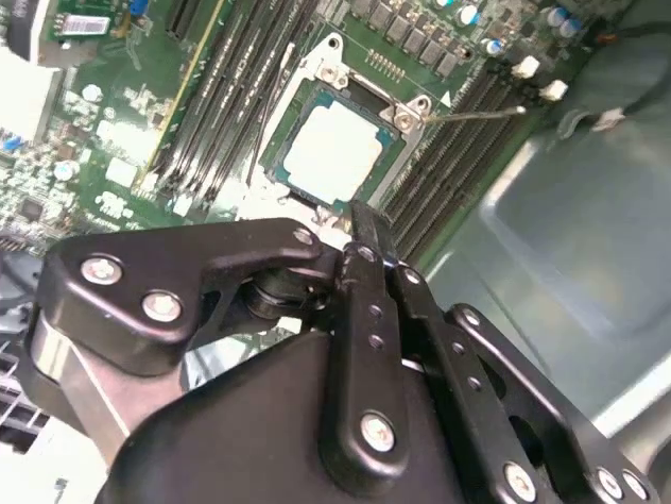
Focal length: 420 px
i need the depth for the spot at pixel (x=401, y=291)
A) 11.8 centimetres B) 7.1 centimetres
A
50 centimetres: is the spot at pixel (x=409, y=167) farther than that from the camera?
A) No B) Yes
A
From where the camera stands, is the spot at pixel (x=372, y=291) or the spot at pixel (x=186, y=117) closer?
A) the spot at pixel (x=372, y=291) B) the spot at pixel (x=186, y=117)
A
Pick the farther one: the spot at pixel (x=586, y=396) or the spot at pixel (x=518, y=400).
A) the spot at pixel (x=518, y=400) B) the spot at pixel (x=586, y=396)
B
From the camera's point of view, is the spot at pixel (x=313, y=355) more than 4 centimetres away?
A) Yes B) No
A
